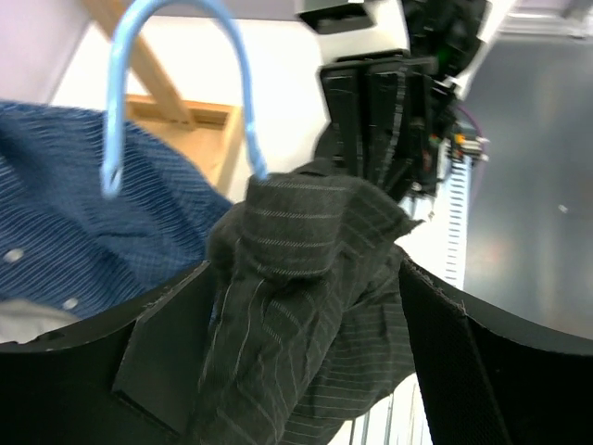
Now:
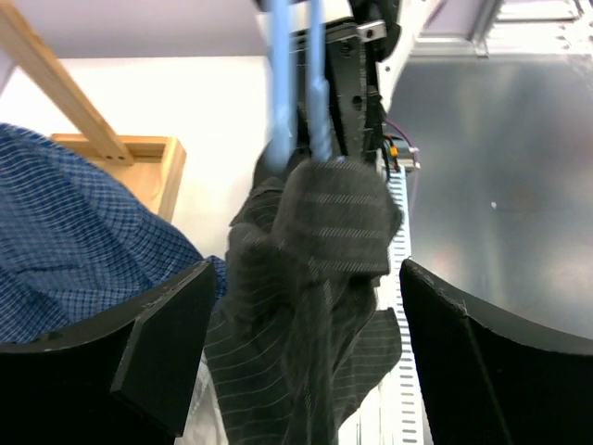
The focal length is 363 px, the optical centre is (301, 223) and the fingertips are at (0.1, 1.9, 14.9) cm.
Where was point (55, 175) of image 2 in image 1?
[137, 156]
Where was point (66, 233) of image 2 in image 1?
[142, 206]
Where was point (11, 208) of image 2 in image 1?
[98, 184]
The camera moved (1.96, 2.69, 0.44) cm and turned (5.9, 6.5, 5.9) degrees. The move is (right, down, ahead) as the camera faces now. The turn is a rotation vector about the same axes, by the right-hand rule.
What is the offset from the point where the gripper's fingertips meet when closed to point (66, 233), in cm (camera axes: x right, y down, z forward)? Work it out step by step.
Match in image 1: (142, 206)
Lens distortion: small
Without the rotation = (142, 206) rotated by (-5.9, -6.5, -5.9) degrees = (91, 263)
Parallax in y = 263 - 233 = 30 px
Pixels from centre = 263 - 223 = 40 px
Depth = (focal length · move down - pixels from centre · move ahead) / parallax = (363 · 2.69 - 40 · 0.44) / 30 = (976.47 - 17.6) / 30 = 958.87 / 30 = 32.0 cm
Right of the camera ≈ -21.0 cm
Down from the camera ≈ 0.9 cm
Offset = (right, down, depth) - fingertips = (-21.0, 0.9, 32.0) - (0.1, 1.9, 14.9) = (-21.1, -1.0, 17.1) cm
Between the fingers? no
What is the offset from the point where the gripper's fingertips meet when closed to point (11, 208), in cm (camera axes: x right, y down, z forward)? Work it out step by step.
Match in image 1: (98, 184)
Lens distortion: small
Without the rotation = (98, 184) rotated by (-5.9, -6.5, -5.9) degrees = (40, 245)
Parallax in y = 245 - 208 = 37 px
Pixels from centre = 245 - 223 = 22 px
Depth = (focal length · move down - pixels from centre · move ahead) / parallax = (363 · 2.69 - 22 · 0.44) / 37 = (976.47 - 9.68) / 37 = 966.79 / 37 = 26.1 cm
Right of the camera ≈ -21.1 cm
Down from the camera ≈ -1.1 cm
Offset = (right, down, depth) - fingertips = (-21.1, -1.1, 26.1) - (0.1, 1.9, 14.9) = (-21.2, -3.0, 11.2) cm
Between the fingers? no
